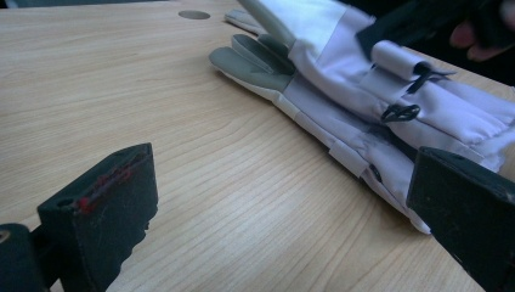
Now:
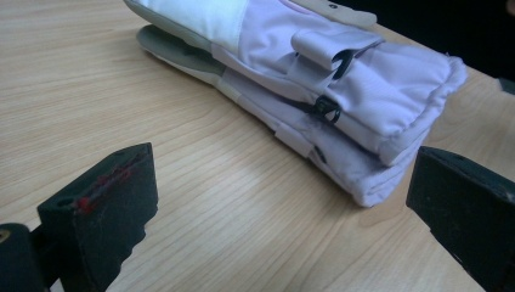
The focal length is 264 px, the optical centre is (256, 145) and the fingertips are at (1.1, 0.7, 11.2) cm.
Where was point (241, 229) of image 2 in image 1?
[263, 231]
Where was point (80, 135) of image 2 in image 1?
[110, 146]
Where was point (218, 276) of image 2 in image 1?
[243, 276]
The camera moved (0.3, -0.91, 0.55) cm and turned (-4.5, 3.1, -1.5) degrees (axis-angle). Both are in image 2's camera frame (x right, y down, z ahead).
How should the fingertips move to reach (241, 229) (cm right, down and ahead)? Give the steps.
Same point in image 1: (263, 231)
Lens distortion: small
Without the rotation = (263, 231) rotated by (4.5, -3.1, 1.5) degrees = (247, 209)
Disparity in y = 209 - 229 = -20 px
Pixels from centre = 209 - 145 = 64 px
Depth = (focal length × move down - pixels from centre × move ahead) / disparity = (264 × (-0.91) - 64 × 0.55) / (-20) = (-240.24 - 35.2) / (-20) = -275.44 / (-20) = 13.8 cm
Right of the camera = (x - centre x) × depth / focal length = (241 - 256) × 13.8 / 264 = -0.8 cm
Down from the camera = (y - centre y) × depth / focal length = (229 - 145) × 13.8 / 264 = 4.4 cm
From the fingertips = (right, down, depth) - fingertips = (-0.8, 4.4, 13.8) - (1.1, 0.7, 11.2) = (-1.9, 3.7, 2.6) cm
Would closing now pinch that exact spot? no
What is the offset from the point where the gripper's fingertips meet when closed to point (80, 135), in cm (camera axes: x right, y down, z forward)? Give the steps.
Same point in image 1: (110, 146)
Lens distortion: small
Without the rotation = (110, 146) rotated by (4.5, -3.1, 1.5) degrees = (91, 121)
Disparity in y = 121 - 135 = -14 px
Pixels from centre = 121 - 145 = -24 px
Depth = (focal length × move down - pixels from centre × move ahead) / disparity = (264 × (-0.91) - (-24) × 0.55) / (-14) = (-240.24 - (-13.2)) / (-14) = -227.04 / (-14) = 16.2 cm
Right of the camera = (x - centre x) × depth / focal length = (80 - 256) × 16.2 / 264 = -10.8 cm
Down from the camera = (y - centre y) × depth / focal length = (135 - 145) × 16.2 / 264 = -0.6 cm
From the fingertips = (right, down, depth) - fingertips = (-10.8, -0.6, 16.2) - (1.1, 0.7, 11.2) = (-11.9, -1.3, 5.0) cm
Would closing now pinch that exact spot? no
